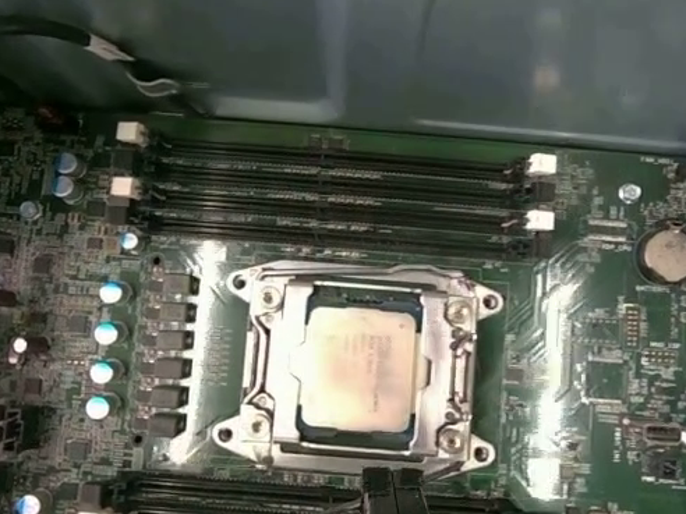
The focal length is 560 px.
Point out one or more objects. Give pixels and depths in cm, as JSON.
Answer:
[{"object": "cpu cover", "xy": [273, 360], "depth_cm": 19.9}]

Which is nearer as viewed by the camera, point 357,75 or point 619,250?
point 357,75

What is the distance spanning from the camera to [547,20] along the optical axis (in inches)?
5.42

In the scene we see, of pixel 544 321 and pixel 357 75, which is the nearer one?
pixel 357 75

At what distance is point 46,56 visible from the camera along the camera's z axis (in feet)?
0.592

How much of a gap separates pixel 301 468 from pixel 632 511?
0.123m

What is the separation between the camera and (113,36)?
17.2 centimetres

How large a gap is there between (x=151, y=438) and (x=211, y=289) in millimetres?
59

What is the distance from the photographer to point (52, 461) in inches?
7.87

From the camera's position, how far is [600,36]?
143mm

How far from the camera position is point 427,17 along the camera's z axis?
0.142 m

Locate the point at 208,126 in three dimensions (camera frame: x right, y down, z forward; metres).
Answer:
(-0.051, -0.050, 0.215)

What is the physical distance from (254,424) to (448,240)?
0.098 meters

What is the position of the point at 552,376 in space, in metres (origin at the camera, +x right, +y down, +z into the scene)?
(0.078, 0.045, 0.202)

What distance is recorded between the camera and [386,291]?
0.668 feet

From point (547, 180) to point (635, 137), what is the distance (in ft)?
0.136

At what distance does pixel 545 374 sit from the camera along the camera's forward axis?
20.3cm

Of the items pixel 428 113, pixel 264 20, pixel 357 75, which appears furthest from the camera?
pixel 428 113
